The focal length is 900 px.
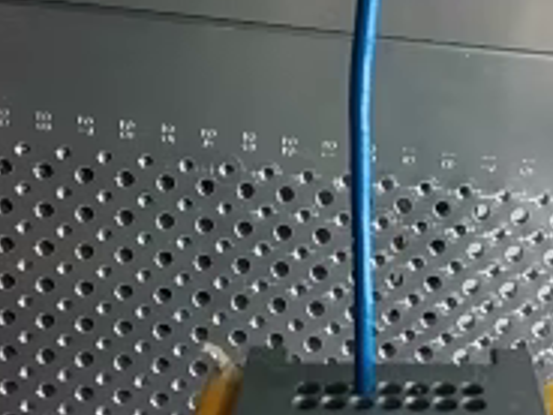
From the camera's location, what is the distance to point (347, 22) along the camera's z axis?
43.4 centimetres

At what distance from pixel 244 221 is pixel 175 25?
10.0 centimetres

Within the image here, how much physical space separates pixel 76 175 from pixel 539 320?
0.814ft

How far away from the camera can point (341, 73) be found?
44.1 centimetres

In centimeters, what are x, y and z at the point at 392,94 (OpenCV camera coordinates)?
(5.6, -5.5, 44.1)

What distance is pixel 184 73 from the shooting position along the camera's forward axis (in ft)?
1.475

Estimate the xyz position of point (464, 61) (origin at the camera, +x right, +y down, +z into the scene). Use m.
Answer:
(0.090, -0.070, 0.434)

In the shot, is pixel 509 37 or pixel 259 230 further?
pixel 259 230

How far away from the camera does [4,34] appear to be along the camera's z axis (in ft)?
1.489

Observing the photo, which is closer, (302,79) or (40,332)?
(302,79)

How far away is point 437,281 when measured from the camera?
1.531 feet

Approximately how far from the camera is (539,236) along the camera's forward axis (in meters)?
0.453

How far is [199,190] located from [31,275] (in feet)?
0.325

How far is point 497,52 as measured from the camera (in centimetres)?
43.1

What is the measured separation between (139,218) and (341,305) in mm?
112

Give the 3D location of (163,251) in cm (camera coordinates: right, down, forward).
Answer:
(-5.7, 2.3, 47.3)

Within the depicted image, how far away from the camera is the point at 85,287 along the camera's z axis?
48.5 centimetres

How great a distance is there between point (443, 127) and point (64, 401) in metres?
0.250

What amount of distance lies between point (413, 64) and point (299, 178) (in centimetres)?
8.0

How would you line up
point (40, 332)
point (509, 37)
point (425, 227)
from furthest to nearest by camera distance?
point (40, 332)
point (425, 227)
point (509, 37)

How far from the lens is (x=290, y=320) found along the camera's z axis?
476 millimetres

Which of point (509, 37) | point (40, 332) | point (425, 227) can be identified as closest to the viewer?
point (509, 37)

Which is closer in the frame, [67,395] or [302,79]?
[302,79]
